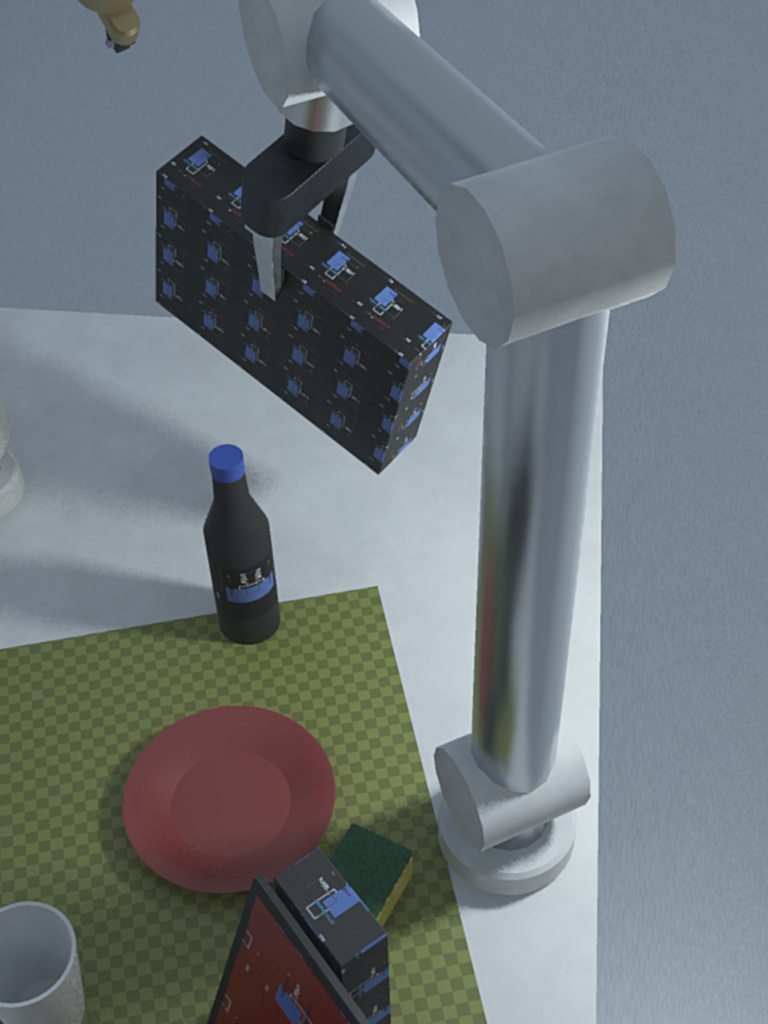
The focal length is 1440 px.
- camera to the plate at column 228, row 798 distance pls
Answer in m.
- 1.27 m.
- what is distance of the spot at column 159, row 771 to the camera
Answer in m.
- 1.28 m.
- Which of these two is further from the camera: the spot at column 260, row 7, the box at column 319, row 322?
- The box at column 319, row 322.
